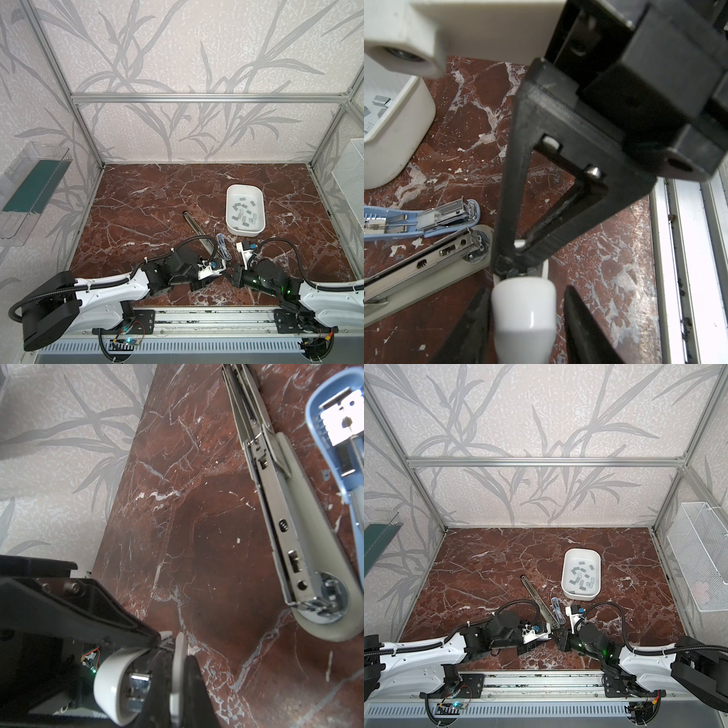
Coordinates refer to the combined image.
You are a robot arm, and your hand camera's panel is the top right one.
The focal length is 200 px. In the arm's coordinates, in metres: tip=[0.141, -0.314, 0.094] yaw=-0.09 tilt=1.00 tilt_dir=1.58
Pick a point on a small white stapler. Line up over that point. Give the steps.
Small white stapler: pixel (523, 308)
Spot straight below the gripper: (525, 299)
Offset right in the image: about 0.000 m
Offset up in the image: about -0.004 m
Image right, in the arm's axes = (cos(yaw), sin(yaw)) = (cos(-0.09), sin(-0.09)) = (0.996, -0.090)
Image up, in the arm's axes = (-sin(yaw), cos(yaw)) = (0.090, 0.996)
Move = offset right * image right + offset up * image up = 0.000 * (0.996, -0.090) + (-0.004) * (0.090, 0.996) = (0.000, -0.004) m
Goal = tip + move = (0.141, -0.314) + (0.000, -0.004) = (0.141, -0.318) m
Length of the move = sqrt(0.000^2 + (-0.004)^2) = 0.004 m
Lined up before the move (within 0.02 m)? 0.004 < 0.02, so yes
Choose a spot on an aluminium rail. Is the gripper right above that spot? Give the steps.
Aluminium rail: pixel (693, 252)
Spot straight below the gripper: (525, 299)
Offset right in the image: about 0.130 m
Offset up in the image: about 0.033 m
Image right, in the arm's axes = (cos(yaw), sin(yaw)) = (cos(-0.09), sin(-0.09)) = (0.996, -0.090)
Image up, in the arm's axes = (-sin(yaw), cos(yaw)) = (0.090, 0.996)
Move = offset right * image right + offset up * image up = 0.130 * (0.996, -0.090) + 0.033 * (0.090, 0.996) = (0.132, 0.021) m
Goal = tip + move = (0.141, -0.314) + (0.132, 0.021) = (0.273, -0.293) m
Length of the move = sqrt(0.132^2 + 0.021^2) = 0.134 m
Lined up (within 0.02 m)? 0.134 >= 0.02, so no
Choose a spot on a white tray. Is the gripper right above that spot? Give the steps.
White tray: pixel (378, 164)
Spot straight below the gripper: (525, 299)
Offset right in the image: about -0.159 m
Offset up in the image: about 0.119 m
Image right, in the arm's axes = (cos(yaw), sin(yaw)) = (cos(-0.09), sin(-0.09)) = (0.996, -0.090)
Image up, in the arm's axes = (-sin(yaw), cos(yaw)) = (0.090, 0.996)
Move = offset right * image right + offset up * image up = -0.159 * (0.996, -0.090) + 0.119 * (0.090, 0.996) = (-0.148, 0.133) m
Goal = tip + move = (0.141, -0.314) + (-0.148, 0.133) = (-0.007, -0.181) m
Length of the move = sqrt((-0.148)^2 + 0.133^2) = 0.199 m
Lined up (within 0.02 m)? 0.199 >= 0.02, so no
